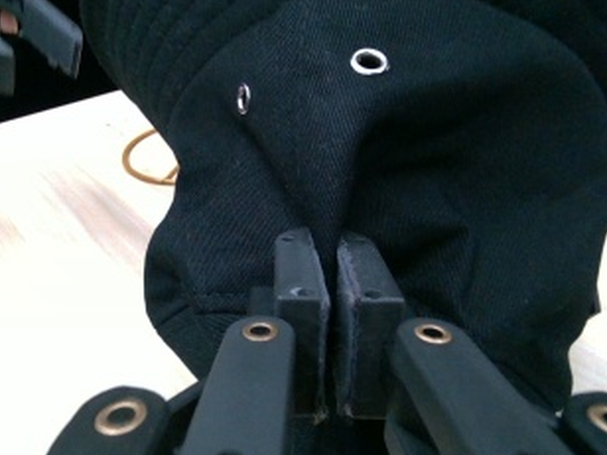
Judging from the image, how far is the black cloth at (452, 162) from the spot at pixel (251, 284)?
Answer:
2.2 inches
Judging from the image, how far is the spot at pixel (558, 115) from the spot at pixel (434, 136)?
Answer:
1.2 inches
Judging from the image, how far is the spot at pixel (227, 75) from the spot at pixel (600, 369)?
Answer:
10.0 inches
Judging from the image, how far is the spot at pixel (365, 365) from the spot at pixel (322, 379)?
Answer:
0.4 inches
